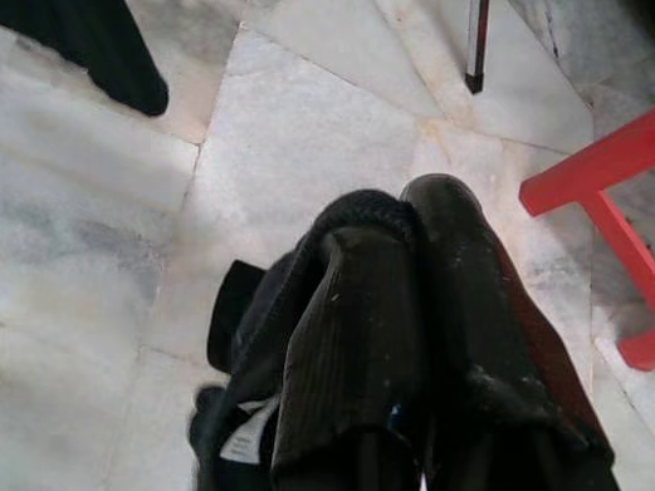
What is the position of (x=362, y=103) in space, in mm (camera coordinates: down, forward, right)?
(-229, 823, 57)

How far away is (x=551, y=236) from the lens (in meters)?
0.814

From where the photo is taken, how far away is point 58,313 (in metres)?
0.665

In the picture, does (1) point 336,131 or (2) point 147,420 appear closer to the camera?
(2) point 147,420

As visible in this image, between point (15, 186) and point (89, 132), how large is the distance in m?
0.125

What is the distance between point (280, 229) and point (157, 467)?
1.150 feet

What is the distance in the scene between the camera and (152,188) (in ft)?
2.393

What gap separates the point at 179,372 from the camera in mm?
666

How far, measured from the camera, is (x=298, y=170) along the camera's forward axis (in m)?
0.772

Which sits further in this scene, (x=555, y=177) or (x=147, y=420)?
(x=555, y=177)

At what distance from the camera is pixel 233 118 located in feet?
2.559

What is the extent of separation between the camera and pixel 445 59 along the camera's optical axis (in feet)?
2.866

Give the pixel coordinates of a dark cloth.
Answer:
(244,378)

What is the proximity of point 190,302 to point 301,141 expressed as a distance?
0.294 metres

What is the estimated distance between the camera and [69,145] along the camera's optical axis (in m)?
0.731

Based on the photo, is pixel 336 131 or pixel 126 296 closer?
pixel 126 296

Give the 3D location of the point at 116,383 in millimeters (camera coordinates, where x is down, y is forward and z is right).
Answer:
(177, 652, -270)

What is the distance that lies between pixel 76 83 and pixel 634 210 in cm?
91.6
